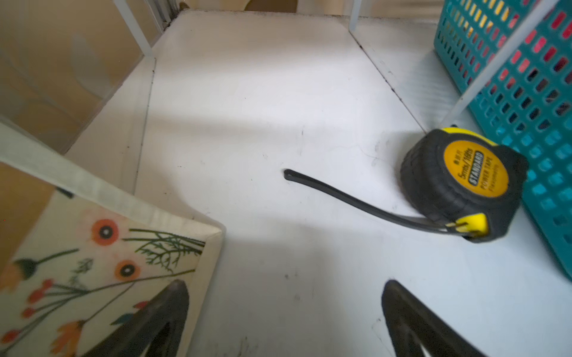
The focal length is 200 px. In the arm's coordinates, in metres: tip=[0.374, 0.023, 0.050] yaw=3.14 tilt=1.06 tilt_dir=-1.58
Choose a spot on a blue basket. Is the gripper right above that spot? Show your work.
Blue basket: pixel (521, 108)
Where the gripper would land: (283, 300)
Offset right in the image ≈ 0.181 m
Offset up in the image ≈ 0.112 m
Image right, in the arm's axes = (cos(yaw), sin(yaw)) = (cos(3.14), sin(3.14)) = (-1.000, 0.002)
Image up, in the arm's axes = (-sin(yaw), cos(yaw)) = (-0.002, -1.000)
Move = offset right × image right + offset up × image up = 0.181 × (-1.000, 0.002) + 0.112 × (-0.002, -1.000) = (-0.181, -0.112) m
Goal = tip + move = (0.374, 0.023) + (-0.181, -0.112) = (0.193, -0.089) m
Distance to move = √((-0.181)² + (-0.112)²) = 0.213 m
Lined up (within 0.02 m)? 0.213 ≥ 0.02, so no
